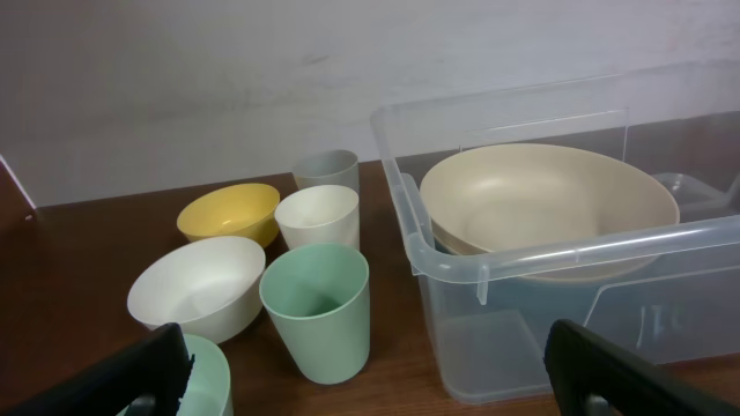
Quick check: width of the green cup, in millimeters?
approximately 64 millimeters

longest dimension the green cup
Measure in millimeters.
approximately 97 millimeters

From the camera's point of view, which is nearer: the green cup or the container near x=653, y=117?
the green cup

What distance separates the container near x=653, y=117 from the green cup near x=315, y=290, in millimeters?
approximately 418 millimeters

